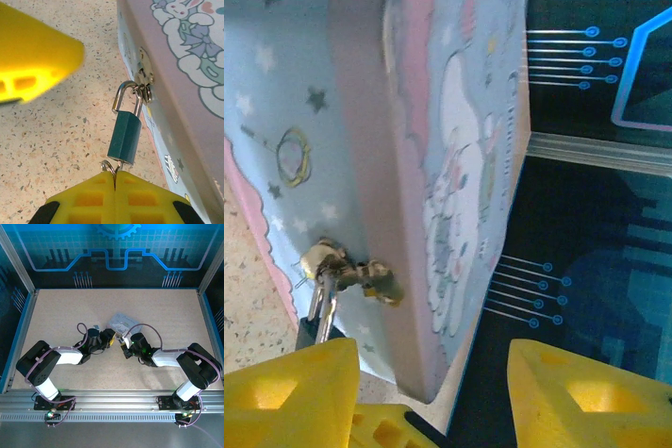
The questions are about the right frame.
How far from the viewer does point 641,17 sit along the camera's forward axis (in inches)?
19.13

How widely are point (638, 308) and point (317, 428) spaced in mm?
706

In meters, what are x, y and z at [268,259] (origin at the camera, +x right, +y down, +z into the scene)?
(-0.076, 0.015, 0.151)

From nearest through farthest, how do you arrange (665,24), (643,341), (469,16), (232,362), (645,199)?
1. (469,16)
2. (232,362)
3. (665,24)
4. (643,341)
5. (645,199)

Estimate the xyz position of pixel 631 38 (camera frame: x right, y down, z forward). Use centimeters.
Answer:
(25.4, -25.7, 51.7)

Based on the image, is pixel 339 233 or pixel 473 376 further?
pixel 473 376

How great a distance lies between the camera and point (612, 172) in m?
0.754

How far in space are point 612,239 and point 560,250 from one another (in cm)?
9.6

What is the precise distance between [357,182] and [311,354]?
45 millimetres

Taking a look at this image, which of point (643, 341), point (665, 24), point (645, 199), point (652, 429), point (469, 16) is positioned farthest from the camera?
point (645, 199)

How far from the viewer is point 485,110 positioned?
149mm

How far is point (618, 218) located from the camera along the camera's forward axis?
0.722 meters

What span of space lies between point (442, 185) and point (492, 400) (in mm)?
634

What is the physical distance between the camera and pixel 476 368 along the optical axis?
2.241ft

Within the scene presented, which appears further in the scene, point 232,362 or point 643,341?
point 643,341

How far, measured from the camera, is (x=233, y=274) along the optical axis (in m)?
0.139

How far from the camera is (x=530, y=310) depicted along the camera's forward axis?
700mm

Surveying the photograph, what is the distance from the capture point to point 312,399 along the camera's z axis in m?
0.061

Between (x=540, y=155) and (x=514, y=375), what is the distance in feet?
2.460

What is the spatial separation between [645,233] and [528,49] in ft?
1.302

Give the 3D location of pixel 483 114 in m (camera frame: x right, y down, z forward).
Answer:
(0.014, -0.044, 0.147)

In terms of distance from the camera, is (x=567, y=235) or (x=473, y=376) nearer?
(x=473, y=376)

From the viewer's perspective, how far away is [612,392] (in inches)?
2.78
